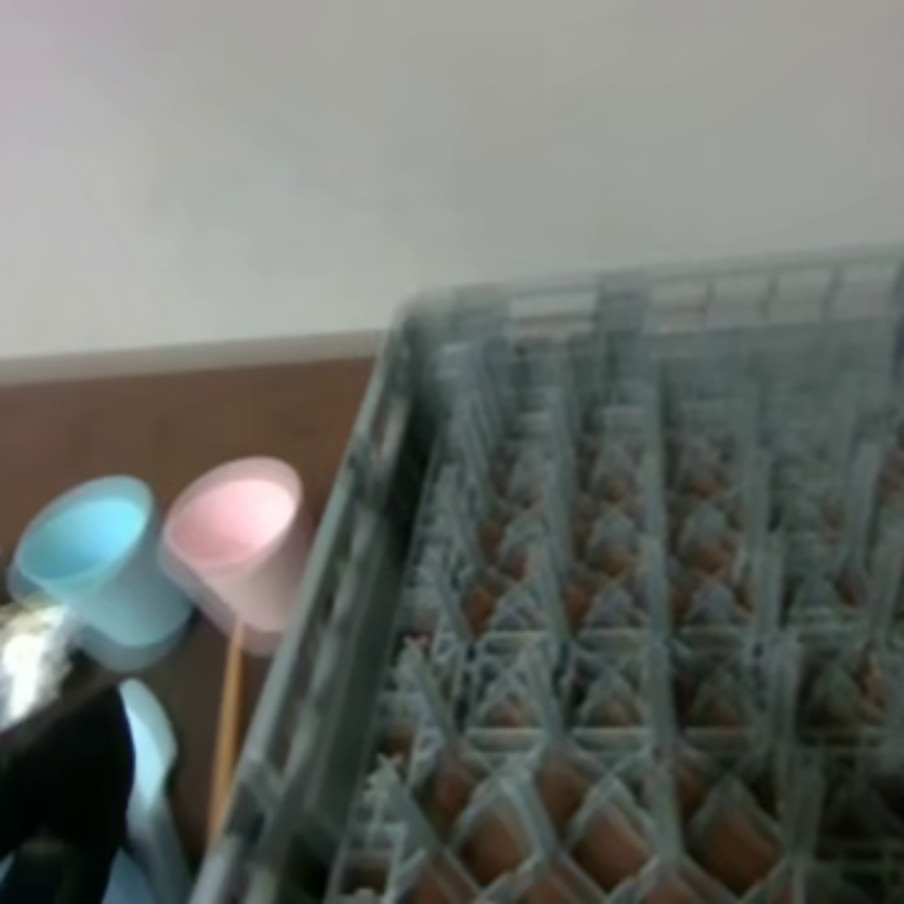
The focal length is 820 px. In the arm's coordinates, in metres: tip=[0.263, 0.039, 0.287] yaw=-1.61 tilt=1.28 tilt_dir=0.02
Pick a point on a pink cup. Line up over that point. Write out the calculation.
Pink cup: pixel (219, 541)
Spot straight below the gripper: below the picture
Offset right in the picture ≈ -0.228 m
Offset up in the picture ≈ 0.261 m
Picture right, in the arm's axes = (cos(yaw), sin(yaw)) = (cos(-1.61), sin(-1.61)) = (-0.039, -0.999)
Picture up, in the arm's axes = (-sin(yaw), cos(yaw)) = (0.999, -0.039)
Move = offset right × picture right + offset up × picture up = -0.228 × (-0.039, -0.999) + 0.261 × (0.999, -0.039) = (0.270, 0.218) m
Target = tip + move = (0.263, 0.039) + (0.270, 0.218) = (0.533, 0.257) m
Length of the move = √(0.270² + 0.218²) = 0.347 m
Lined up already (within 0.02 m)? 0.347 ≥ 0.02, so no
